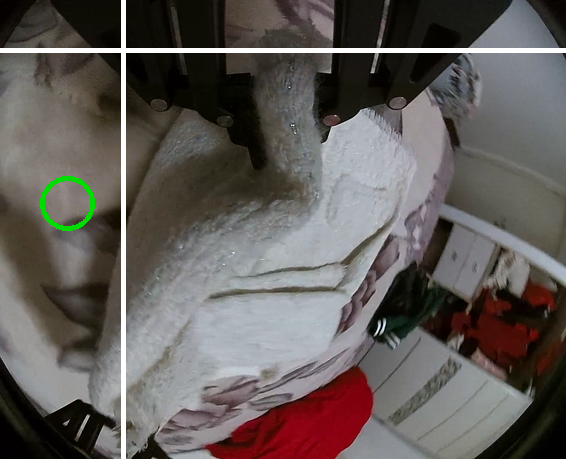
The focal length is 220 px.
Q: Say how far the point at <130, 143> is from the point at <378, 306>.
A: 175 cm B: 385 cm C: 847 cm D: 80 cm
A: D
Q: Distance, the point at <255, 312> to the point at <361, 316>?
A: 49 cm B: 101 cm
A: A
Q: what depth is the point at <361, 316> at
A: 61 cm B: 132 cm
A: A
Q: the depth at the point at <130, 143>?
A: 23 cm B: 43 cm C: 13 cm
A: C
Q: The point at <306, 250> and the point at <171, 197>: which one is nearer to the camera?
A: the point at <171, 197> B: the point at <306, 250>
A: A
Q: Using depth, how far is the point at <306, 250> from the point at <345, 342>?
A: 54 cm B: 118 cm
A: A
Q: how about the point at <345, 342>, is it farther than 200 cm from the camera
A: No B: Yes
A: A
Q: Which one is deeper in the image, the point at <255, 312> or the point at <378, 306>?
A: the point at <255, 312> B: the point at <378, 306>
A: B
